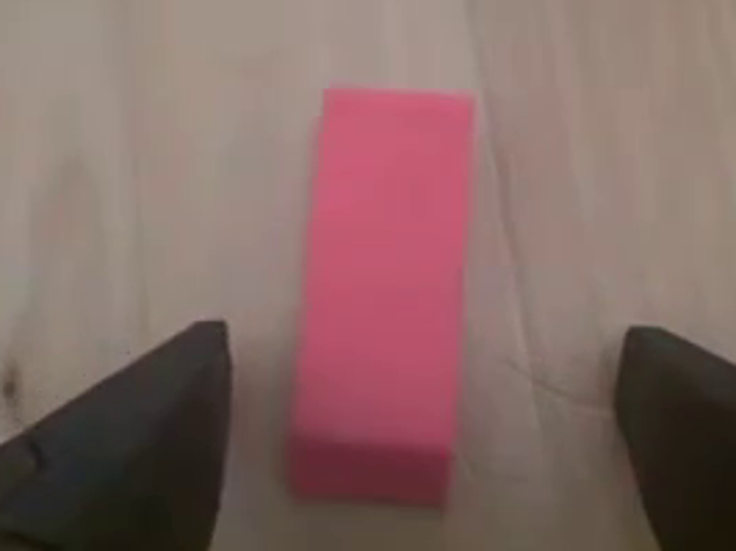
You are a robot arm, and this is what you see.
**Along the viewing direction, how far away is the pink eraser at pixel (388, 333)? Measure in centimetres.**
Approximately 10.0 cm.

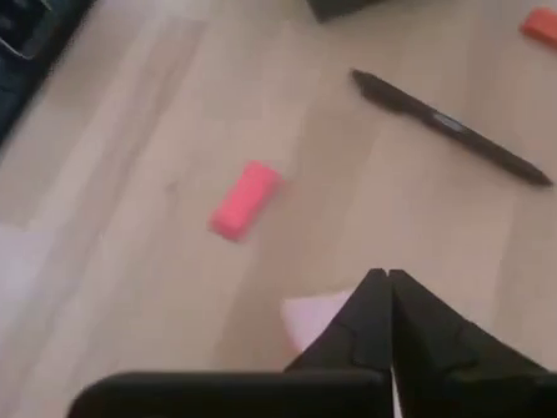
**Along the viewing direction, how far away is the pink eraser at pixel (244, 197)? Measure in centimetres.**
Approximately 24.4 cm.

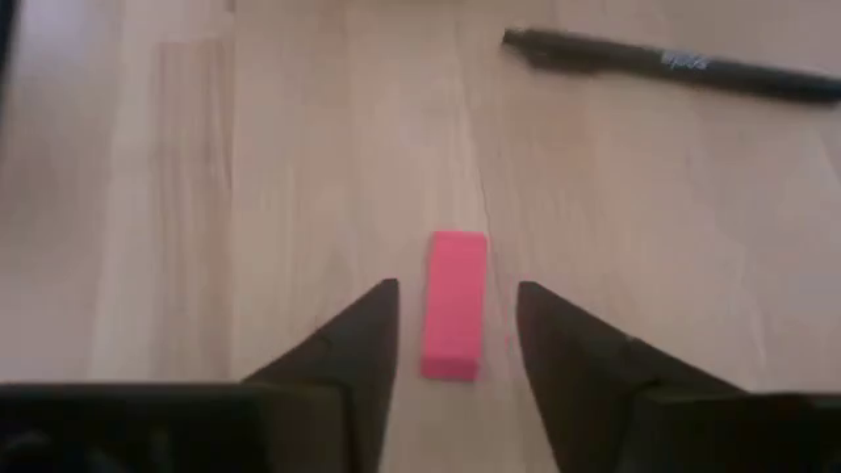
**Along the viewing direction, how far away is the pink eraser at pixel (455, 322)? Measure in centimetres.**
Approximately 14.1 cm.

